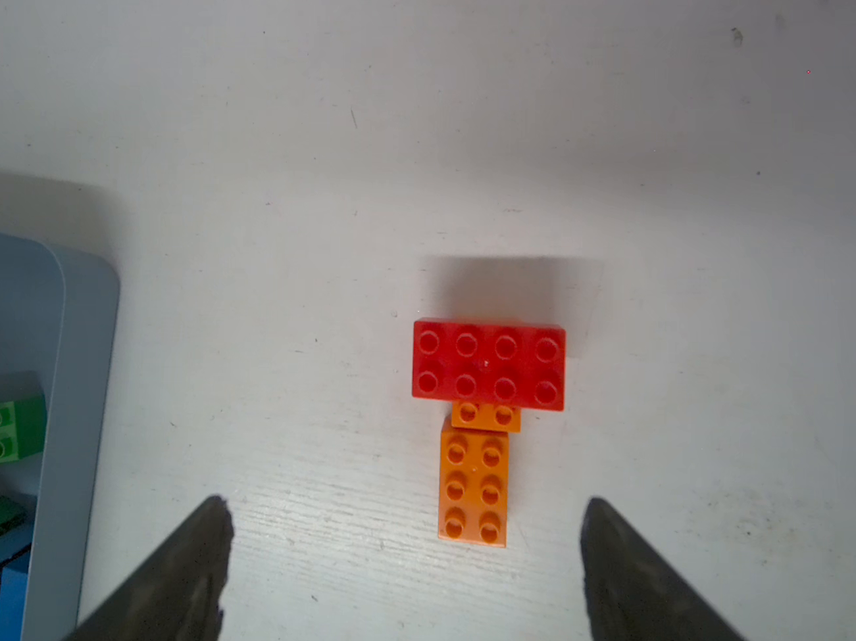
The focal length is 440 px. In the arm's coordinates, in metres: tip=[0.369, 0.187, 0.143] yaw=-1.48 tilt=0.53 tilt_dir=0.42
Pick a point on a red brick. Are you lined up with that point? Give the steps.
Red brick: pixel (487, 364)
Spot straight below the gripper: (439, 405)
Offset right in the image: about 0.020 m
Offset up in the image: about 0.017 m
Image right, in the arm's axes = (cos(yaw), sin(yaw)) = (cos(-1.48), sin(-1.48)) = (0.091, -0.996)
Image up, in the arm's axes = (-sin(yaw), cos(yaw)) = (0.996, 0.091)
Move = offset right * image right + offset up * image up = 0.020 * (0.091, -0.996) + 0.017 * (0.996, 0.091) = (0.019, -0.018) m
Goal = tip + move = (0.369, 0.187) + (0.019, -0.018) = (0.388, 0.169) m
Distance to move = sqrt(0.019^2 + (-0.018)^2) = 0.026 m
Lined up (within 0.02 m)? 0.026 >= 0.02, so no
